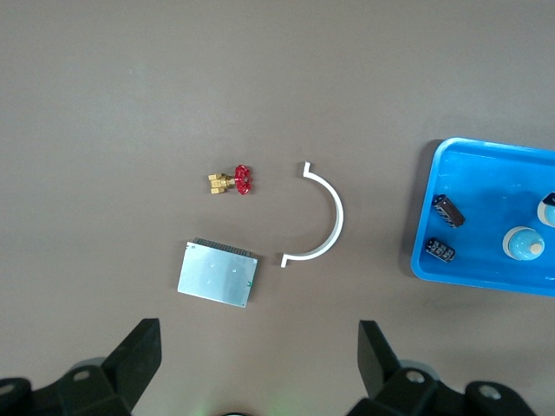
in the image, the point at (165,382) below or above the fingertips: Below
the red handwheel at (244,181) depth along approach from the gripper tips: 42 centimetres
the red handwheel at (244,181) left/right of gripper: Left
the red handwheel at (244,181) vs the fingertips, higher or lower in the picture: Higher
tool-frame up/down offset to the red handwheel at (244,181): Up by 8 centimetres
